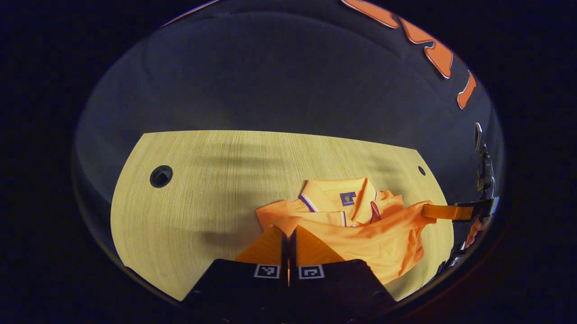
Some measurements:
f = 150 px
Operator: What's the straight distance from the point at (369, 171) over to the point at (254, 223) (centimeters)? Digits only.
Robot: 31.9
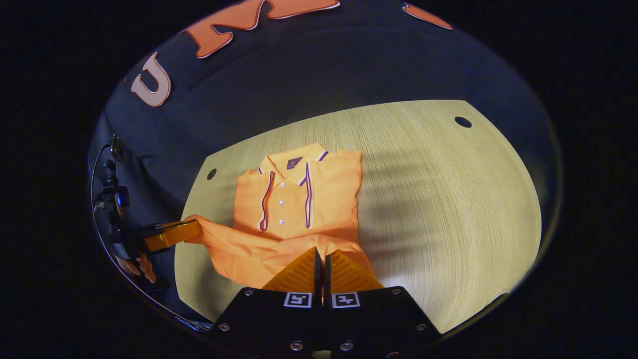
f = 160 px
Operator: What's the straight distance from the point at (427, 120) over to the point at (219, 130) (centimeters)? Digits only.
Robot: 68.2
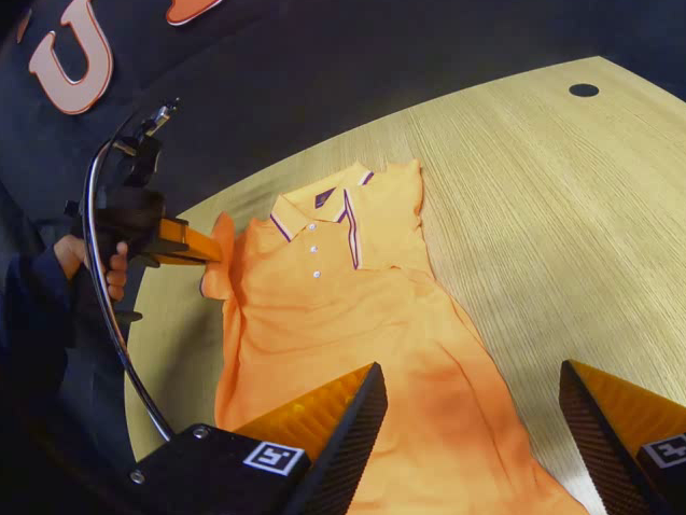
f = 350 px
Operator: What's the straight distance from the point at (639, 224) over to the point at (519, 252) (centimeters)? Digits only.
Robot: 13.0
